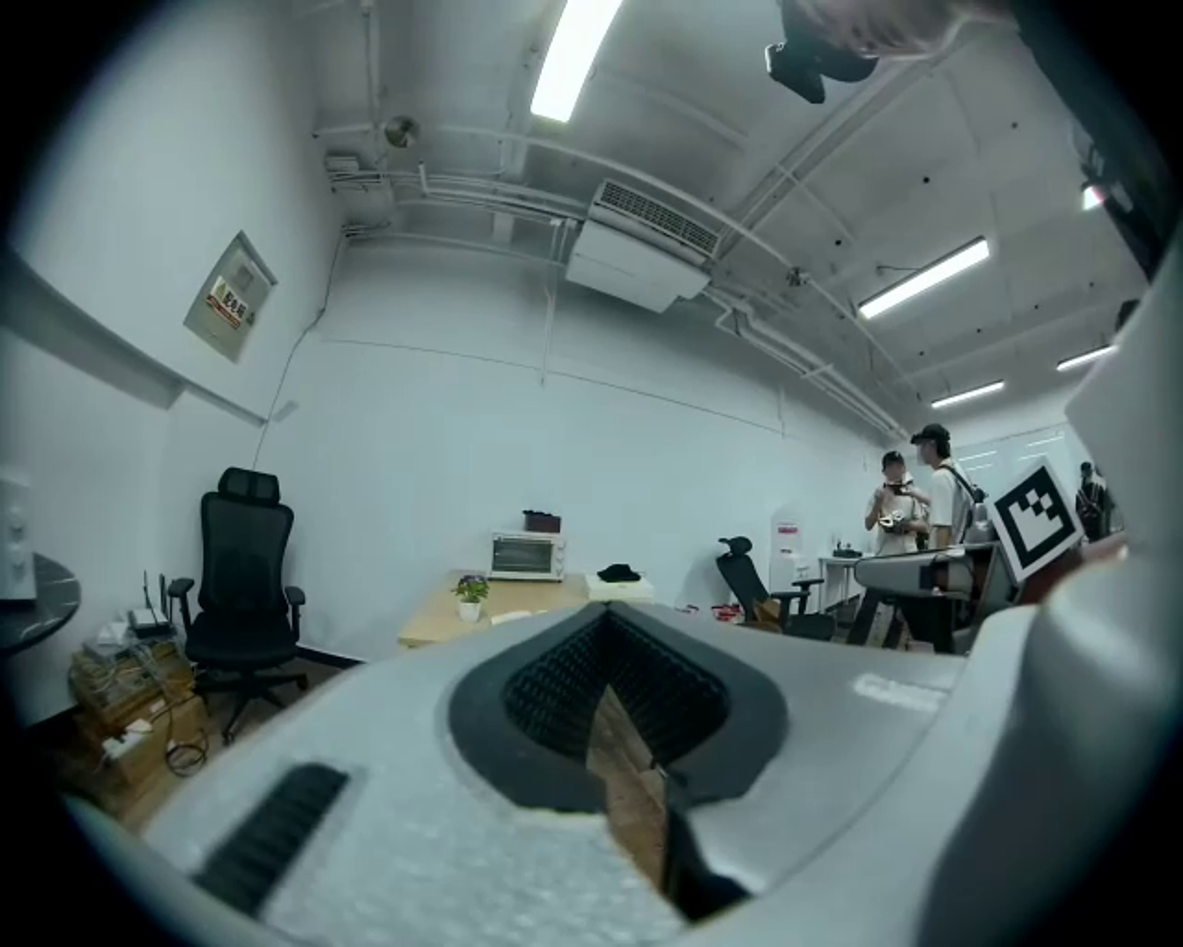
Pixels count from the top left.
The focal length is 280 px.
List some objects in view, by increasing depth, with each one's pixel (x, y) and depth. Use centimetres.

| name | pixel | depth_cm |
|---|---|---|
| green potted plant | [472, 590] | 80.2 |
| white toaster oven | [520, 555] | 141.4 |
| white air conditioner | [631, 246] | 153.6 |
| black office chair | [736, 566] | 187.0 |

